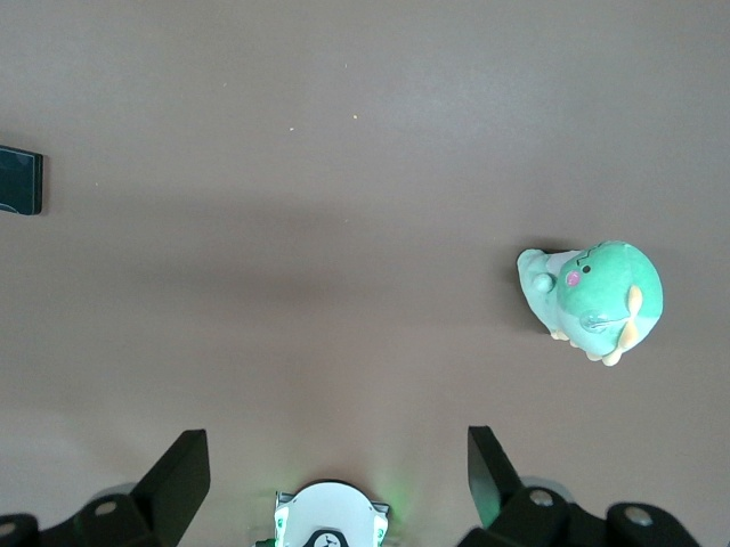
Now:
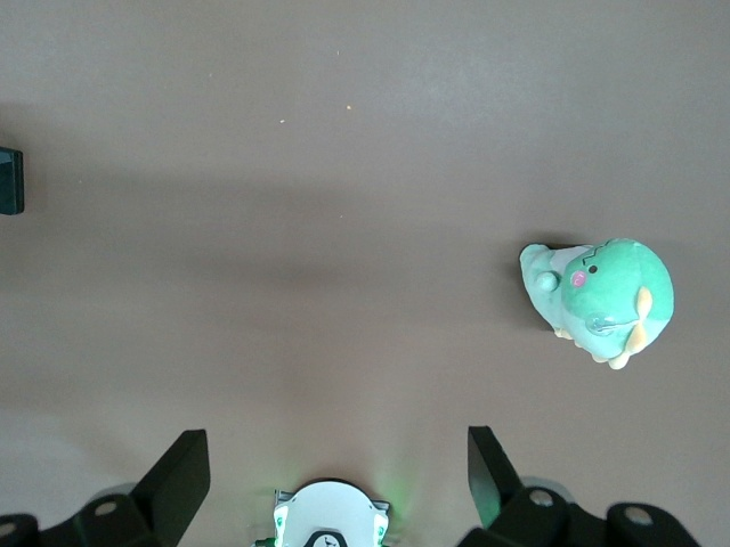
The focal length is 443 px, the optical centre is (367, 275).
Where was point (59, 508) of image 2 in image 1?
[61, 508]
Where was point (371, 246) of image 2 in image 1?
[374, 250]
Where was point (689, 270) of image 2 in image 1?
[679, 276]
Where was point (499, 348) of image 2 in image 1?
[497, 350]
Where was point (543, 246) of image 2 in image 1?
[539, 251]
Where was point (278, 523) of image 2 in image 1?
[279, 524]
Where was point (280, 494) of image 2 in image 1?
[280, 495]
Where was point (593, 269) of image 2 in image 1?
[587, 269]
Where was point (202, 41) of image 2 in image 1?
[218, 53]
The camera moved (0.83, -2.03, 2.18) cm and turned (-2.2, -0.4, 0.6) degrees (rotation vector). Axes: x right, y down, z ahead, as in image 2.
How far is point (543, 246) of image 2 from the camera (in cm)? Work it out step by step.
In image 1: (539, 251)
Lens distortion: small
Without the rotation = (539, 251) rotated by (2.2, 0.4, -0.6) degrees = (543, 232)
Shift in y = 232 - 246 = -14 px
Pixels from centre = 232 - 275 = -43 px
Depth = (focal length × move down - pixels from centre × move ahead) / shift = (443 × (-2.03) - (-43) × 2.18) / (-14) = (-899.29 - (-93.74)) / (-14) = -805.55 / (-14) = 57.5 cm
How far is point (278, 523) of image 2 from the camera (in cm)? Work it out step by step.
In image 1: (279, 524)
Lens distortion: small
Without the rotation = (279, 524) rotated by (2.2, 0.4, -0.6) degrees = (286, 503)
Shift in y = 503 - 523 = -20 px
Pixels from centre = 503 - 275 = 228 px
Depth = (focal length × move down - pixels from centre × move ahead) / shift = (443 × (-2.03) - 228 × 2.18) / (-20) = (-899.29 - 497.04) / (-20) = -1396.33 / (-20) = 69.8 cm
